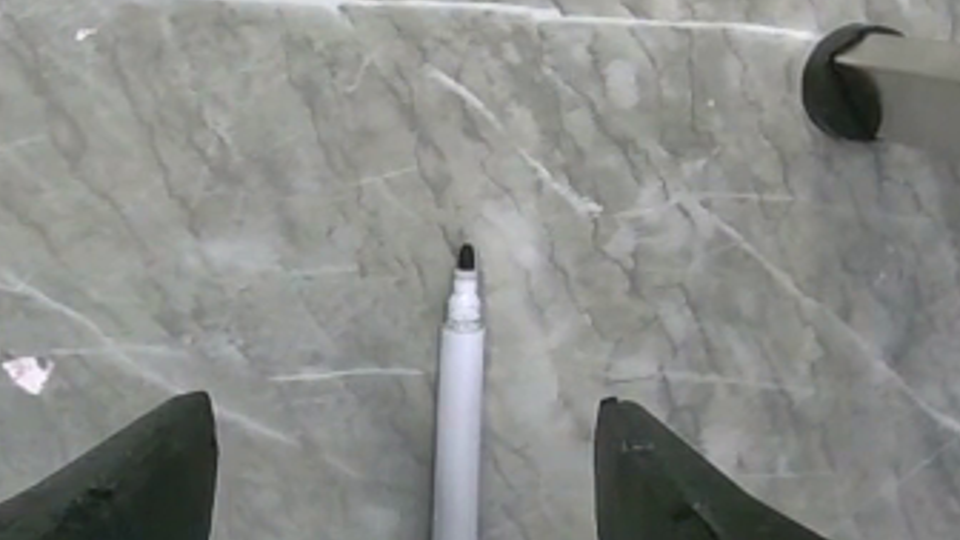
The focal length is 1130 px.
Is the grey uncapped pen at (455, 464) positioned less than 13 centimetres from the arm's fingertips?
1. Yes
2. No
1
